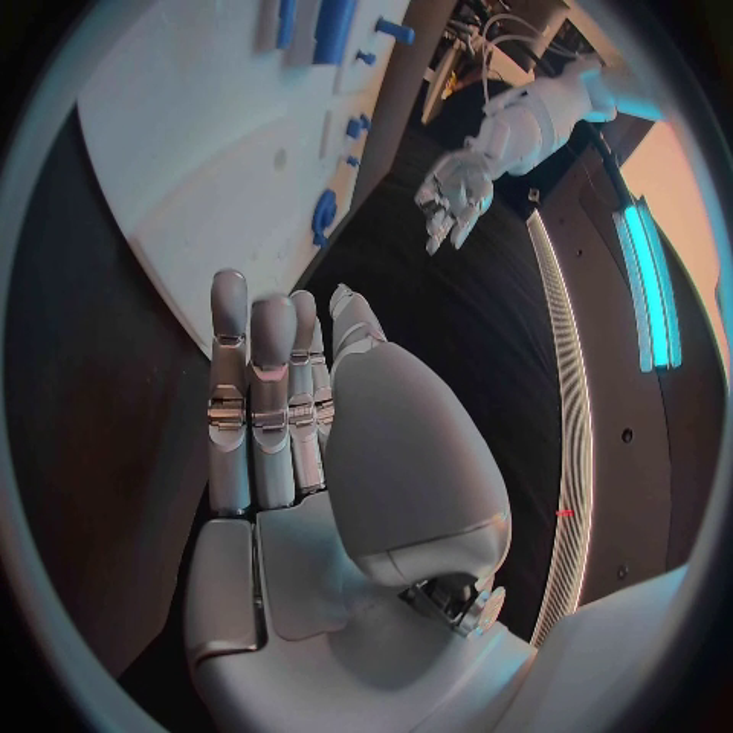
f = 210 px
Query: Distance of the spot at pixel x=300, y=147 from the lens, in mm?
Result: It's about 155 mm away.
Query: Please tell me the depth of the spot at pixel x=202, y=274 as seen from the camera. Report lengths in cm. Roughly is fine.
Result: Somewhere near 12 cm.
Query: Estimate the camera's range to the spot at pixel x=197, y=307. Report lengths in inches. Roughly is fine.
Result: Maybe 5 in.
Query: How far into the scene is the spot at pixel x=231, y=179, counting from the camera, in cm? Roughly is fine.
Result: Around 10 cm.
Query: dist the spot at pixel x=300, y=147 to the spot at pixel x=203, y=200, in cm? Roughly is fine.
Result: I'd say 12 cm.
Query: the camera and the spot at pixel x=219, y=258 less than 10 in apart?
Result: Yes
